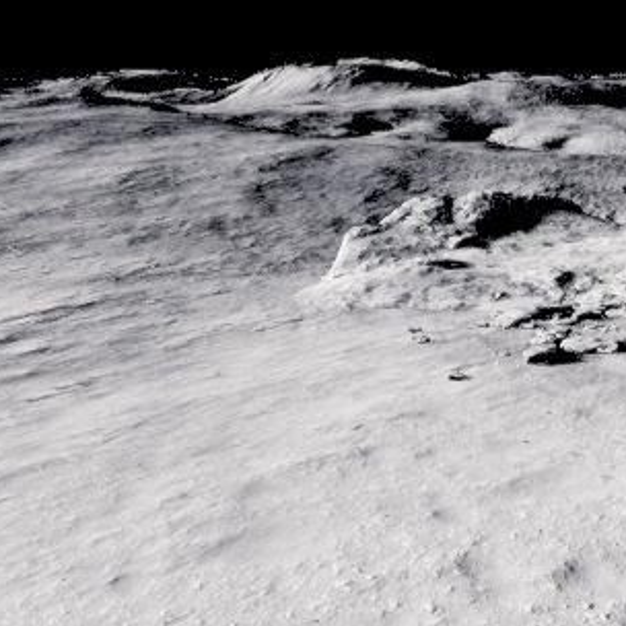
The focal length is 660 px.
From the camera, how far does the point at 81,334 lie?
28129mm

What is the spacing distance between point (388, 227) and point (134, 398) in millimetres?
32441

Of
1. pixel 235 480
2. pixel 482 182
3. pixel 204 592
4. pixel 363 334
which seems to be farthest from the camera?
pixel 482 182

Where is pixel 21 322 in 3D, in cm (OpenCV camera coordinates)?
(-1384, 29, 3171)

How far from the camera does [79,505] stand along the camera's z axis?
1104 cm

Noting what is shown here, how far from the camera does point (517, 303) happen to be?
97.0 ft

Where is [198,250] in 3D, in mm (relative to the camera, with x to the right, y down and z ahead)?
(-9298, -5307, 53406)

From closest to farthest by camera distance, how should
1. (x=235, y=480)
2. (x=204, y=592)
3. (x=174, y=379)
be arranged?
1. (x=204, y=592)
2. (x=235, y=480)
3. (x=174, y=379)

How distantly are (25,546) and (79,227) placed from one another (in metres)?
58.2

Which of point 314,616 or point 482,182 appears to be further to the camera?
point 482,182

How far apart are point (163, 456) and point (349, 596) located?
6.37 m

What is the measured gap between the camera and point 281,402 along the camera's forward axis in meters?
15.9

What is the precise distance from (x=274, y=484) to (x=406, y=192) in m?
67.1

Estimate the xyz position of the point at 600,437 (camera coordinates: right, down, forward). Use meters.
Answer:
(4.71, 1.98, 11.11)

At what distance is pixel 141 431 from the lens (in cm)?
1479

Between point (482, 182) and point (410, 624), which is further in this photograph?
point (482, 182)

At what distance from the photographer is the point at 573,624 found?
6.46m

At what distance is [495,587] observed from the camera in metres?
7.24

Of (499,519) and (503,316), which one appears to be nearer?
(499,519)

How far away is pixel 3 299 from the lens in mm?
38224

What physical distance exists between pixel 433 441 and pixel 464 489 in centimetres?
217

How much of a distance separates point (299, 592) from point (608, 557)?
3394mm

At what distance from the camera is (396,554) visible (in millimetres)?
8229
